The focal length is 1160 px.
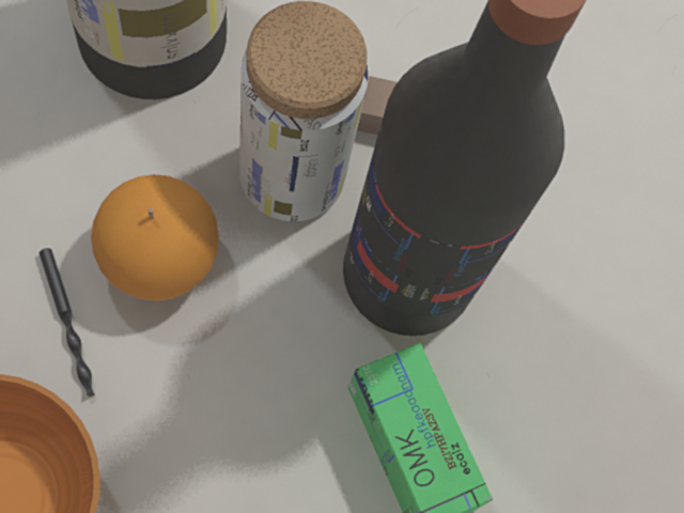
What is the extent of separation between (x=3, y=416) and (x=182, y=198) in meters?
0.144

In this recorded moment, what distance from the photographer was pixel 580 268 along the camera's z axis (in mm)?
663

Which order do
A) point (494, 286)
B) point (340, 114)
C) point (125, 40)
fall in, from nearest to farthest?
point (340, 114), point (125, 40), point (494, 286)

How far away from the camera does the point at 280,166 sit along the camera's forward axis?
58.0cm

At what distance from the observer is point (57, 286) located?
625mm

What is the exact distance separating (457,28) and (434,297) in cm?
21.1

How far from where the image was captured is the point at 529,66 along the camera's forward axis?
0.396 metres

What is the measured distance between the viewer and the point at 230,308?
2.090 ft

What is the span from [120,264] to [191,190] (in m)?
0.054

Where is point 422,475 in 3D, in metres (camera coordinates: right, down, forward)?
(0.040, 0.107, 0.570)

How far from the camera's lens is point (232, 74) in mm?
683

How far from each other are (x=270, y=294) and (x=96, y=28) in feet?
0.557

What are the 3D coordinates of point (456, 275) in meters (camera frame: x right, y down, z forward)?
(0.053, 0.009, 0.539)

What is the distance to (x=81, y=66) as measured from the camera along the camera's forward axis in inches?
26.62

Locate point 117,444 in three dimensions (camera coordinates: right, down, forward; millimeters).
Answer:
(-118, 98, 608)

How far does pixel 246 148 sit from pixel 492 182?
180mm

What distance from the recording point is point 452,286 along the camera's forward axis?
557 mm

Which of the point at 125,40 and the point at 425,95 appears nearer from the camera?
the point at 425,95

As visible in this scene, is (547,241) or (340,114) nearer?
(340,114)

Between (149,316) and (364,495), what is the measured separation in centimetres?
15.1

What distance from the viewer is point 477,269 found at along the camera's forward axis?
1.772 ft

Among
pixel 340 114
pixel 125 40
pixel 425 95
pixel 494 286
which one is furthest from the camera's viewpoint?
pixel 494 286
